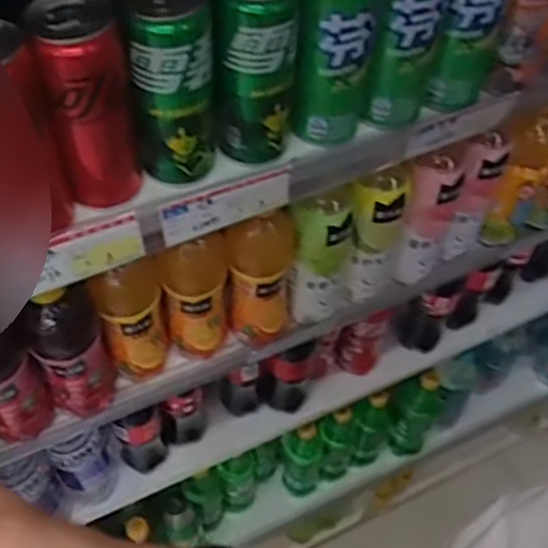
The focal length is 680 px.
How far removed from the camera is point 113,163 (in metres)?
0.479

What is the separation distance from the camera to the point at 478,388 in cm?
122.3

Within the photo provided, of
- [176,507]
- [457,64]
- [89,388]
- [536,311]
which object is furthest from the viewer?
[536,311]

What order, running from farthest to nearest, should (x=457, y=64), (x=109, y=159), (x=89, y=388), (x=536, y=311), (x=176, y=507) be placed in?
1. (x=536, y=311)
2. (x=176, y=507)
3. (x=89, y=388)
4. (x=457, y=64)
5. (x=109, y=159)

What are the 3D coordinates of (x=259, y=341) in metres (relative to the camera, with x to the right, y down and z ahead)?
(-0.015, 0.067, 0.686)

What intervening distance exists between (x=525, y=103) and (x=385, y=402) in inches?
23.13

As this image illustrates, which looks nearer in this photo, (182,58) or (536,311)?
(182,58)

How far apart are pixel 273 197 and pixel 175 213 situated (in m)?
0.081

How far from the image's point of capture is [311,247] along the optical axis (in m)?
0.625

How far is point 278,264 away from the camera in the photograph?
643mm

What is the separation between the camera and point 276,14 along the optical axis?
0.430 m

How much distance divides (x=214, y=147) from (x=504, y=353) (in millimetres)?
825

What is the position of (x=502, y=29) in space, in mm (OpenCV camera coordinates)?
(173, -186, 520)

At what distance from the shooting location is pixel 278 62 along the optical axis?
1.491 ft

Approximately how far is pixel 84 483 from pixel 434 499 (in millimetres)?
999

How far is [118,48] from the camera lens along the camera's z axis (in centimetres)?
41.7

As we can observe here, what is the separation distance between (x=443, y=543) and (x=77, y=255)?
4.661 ft

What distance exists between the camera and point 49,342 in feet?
1.799

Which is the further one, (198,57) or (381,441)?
(381,441)

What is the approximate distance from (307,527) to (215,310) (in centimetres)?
96.7

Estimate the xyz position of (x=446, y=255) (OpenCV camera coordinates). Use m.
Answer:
(0.193, -0.021, 0.772)

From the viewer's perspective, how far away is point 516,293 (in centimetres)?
106.1

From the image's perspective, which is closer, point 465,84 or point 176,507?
point 465,84
